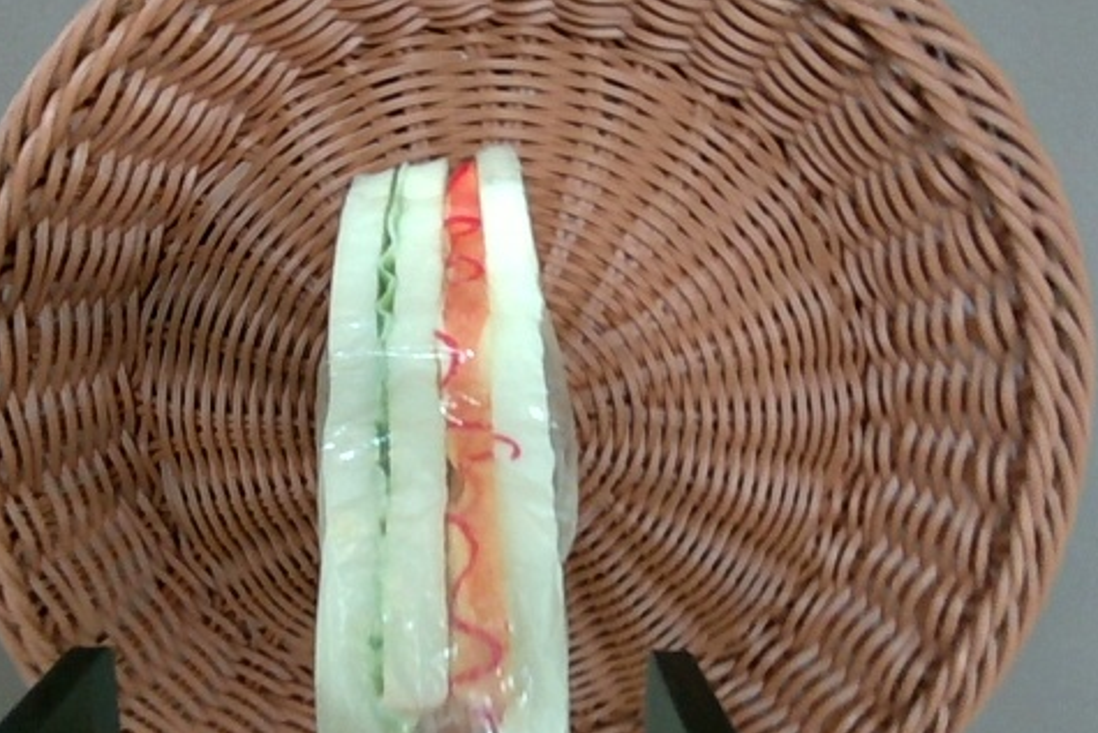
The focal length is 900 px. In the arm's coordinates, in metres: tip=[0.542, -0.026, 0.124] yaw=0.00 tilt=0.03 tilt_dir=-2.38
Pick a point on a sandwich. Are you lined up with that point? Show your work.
Sandwich: at (442, 495)
Where the gripper would land: (390, 651)
Offset right in the picture ≈ 0.009 m
Offset up in the picture ≈ 0.024 m
Picture right, in the arm's axes = (cos(yaw), sin(yaw)) = (cos(0.00), sin(0.00)) = (1.000, 0.000)
Picture up, in the arm's axes = (-sin(yaw), cos(yaw)) = (0.000, 1.000)
Move = offset right × picture right + offset up × picture up = 0.009 × (1.000, 0.000) + 0.024 × (0.000, 1.000) = (0.009, 0.024) m
Goal = tip + move = (0.542, -0.026) + (0.009, 0.024) = (0.551, -0.002) m
Distance to move = √(0.009² + 0.024²) = 0.026 m
Lined up (within 0.02 m)? 0.026 ≥ 0.02, so no
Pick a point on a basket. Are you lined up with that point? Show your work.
Basket: at (819, 227)
Where the gripper would land: (390, 651)
Offset right in the picture ≈ 0.116 m
Offset up in the picture ≈ 0.075 m
Picture right, in the arm's axes = (cos(yaw), sin(yaw)) = (cos(0.00), sin(0.00)) = (1.000, 0.000)
Picture up, in the arm's axes = (-sin(yaw), cos(yaw)) = (0.000, 1.000)
Move = offset right × picture right + offset up × picture up = 0.116 × (1.000, 0.000) + 0.075 × (0.000, 1.000) = (0.116, 0.075) m
Goal = tip + move = (0.542, -0.026) + (0.116, 0.075) = (0.658, 0.049) m
Distance to move = √(0.116² + 0.075²) = 0.138 m
Lined up (within 0.02 m)? 0.138 ≥ 0.02, so no
